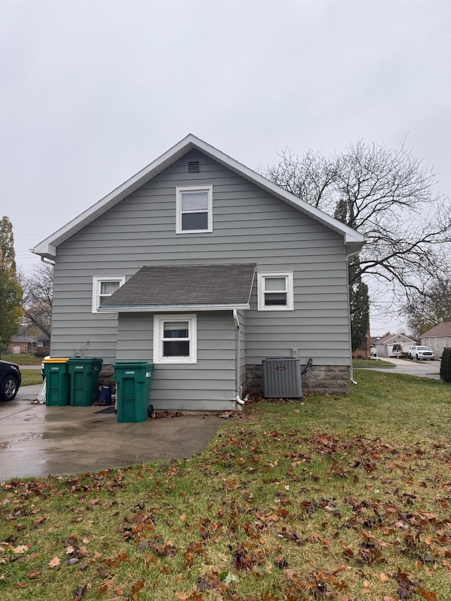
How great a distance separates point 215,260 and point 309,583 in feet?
30.9

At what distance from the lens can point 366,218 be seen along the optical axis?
74.9ft

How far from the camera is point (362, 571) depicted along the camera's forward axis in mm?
2895

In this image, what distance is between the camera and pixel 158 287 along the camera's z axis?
998 cm

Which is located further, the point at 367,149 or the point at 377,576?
the point at 367,149

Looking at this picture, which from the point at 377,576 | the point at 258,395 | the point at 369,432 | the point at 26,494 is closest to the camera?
the point at 377,576

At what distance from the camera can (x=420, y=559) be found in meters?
3.07

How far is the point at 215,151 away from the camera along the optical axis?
37.3ft

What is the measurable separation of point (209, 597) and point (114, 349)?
9465 mm

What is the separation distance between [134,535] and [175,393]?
228 inches

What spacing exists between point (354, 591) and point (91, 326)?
33.9 ft

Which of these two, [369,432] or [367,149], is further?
[367,149]

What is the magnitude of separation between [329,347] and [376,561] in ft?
27.1

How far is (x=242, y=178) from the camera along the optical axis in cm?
1167

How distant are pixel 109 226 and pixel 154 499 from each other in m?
9.34

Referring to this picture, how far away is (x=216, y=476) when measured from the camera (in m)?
4.89

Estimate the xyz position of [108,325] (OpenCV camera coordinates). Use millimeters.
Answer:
(-3371, 733, 11711)

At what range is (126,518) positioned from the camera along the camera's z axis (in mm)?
3754

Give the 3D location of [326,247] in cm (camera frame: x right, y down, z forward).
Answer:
(281, -147, 1124)

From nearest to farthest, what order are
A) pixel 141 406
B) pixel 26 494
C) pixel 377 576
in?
1. pixel 377 576
2. pixel 26 494
3. pixel 141 406

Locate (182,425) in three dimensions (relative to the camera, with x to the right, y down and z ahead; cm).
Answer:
(-83, 241, 780)

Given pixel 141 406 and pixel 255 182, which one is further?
pixel 255 182

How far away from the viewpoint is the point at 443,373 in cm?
1691
